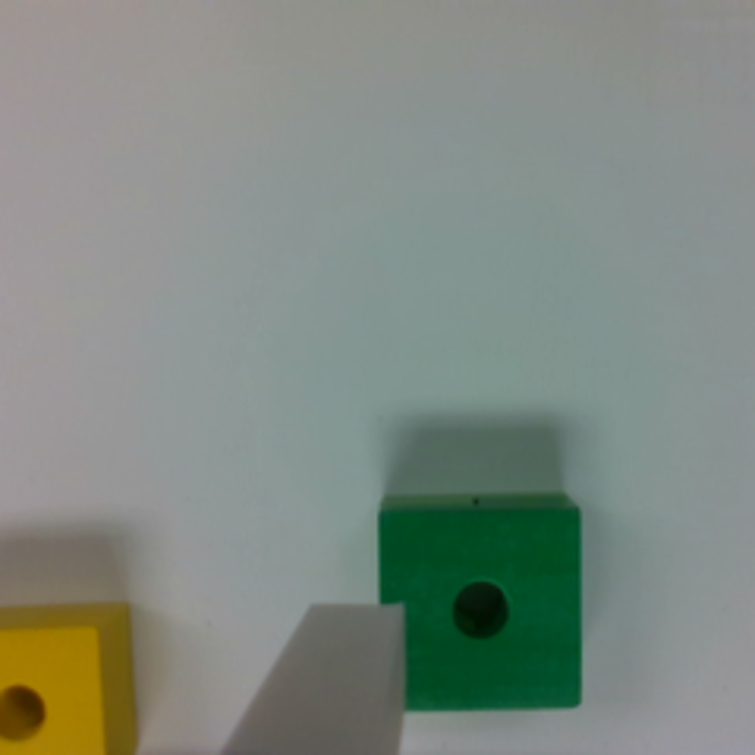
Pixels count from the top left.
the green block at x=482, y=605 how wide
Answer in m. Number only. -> 0.055
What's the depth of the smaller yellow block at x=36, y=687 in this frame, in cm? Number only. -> 27.2
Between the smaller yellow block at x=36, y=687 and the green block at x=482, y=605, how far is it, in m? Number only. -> 0.127
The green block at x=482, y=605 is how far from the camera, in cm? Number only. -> 28.3
